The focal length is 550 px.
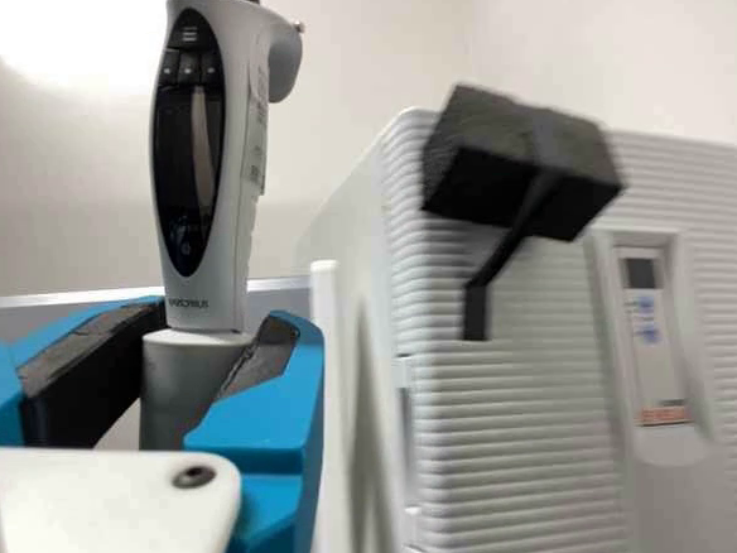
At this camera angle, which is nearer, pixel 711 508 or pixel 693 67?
pixel 711 508

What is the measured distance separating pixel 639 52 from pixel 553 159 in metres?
0.65

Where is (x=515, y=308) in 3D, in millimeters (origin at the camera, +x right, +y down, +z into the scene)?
(92, 20, 346)

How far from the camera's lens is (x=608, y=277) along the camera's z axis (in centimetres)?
37.4

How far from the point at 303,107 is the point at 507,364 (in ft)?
3.00

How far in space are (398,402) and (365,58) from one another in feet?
3.19

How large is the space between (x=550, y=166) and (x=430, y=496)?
194 mm

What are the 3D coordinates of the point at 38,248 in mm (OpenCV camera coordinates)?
(-597, -51, 1012)

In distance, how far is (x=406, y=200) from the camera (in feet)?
1.15

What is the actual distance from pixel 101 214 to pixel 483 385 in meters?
0.91

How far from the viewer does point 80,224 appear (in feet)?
3.34

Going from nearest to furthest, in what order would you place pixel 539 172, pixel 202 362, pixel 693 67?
pixel 202 362, pixel 539 172, pixel 693 67

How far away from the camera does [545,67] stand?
1.01m

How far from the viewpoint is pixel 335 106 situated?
1.13 metres

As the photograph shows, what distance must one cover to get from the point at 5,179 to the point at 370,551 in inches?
39.49

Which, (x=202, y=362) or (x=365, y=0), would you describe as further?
(x=365, y=0)

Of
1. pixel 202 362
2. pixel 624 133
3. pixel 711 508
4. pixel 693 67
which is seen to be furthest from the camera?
pixel 693 67

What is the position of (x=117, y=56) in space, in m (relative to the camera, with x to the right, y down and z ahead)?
(-0.484, -0.426, 1.080)

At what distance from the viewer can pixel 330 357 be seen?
0.38 metres

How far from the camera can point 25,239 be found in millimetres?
1015

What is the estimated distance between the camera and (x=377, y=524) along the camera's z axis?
1.249 ft

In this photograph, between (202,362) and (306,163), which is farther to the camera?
(306,163)

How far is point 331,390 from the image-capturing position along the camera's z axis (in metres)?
0.37
